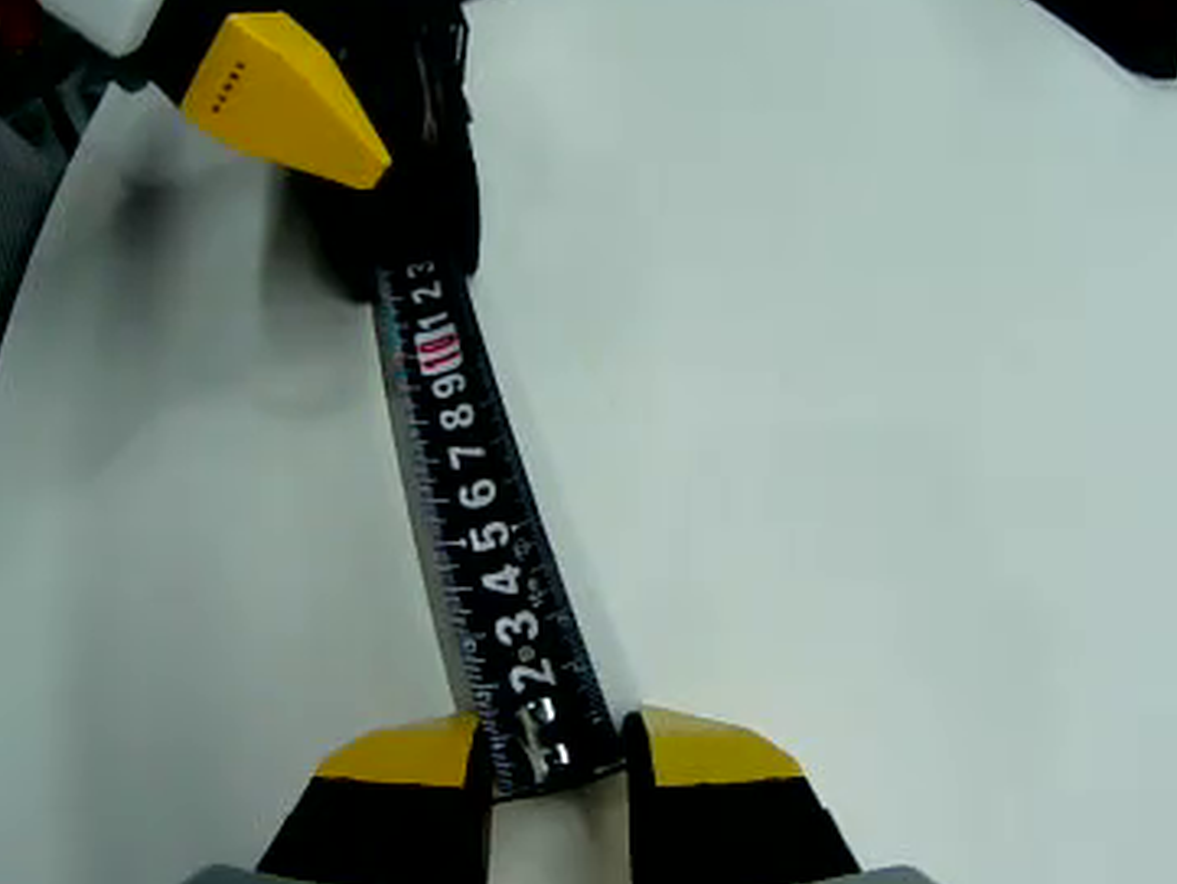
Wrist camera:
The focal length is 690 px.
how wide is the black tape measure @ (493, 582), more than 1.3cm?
Yep.

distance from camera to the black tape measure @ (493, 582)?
Roughly 5.1in.

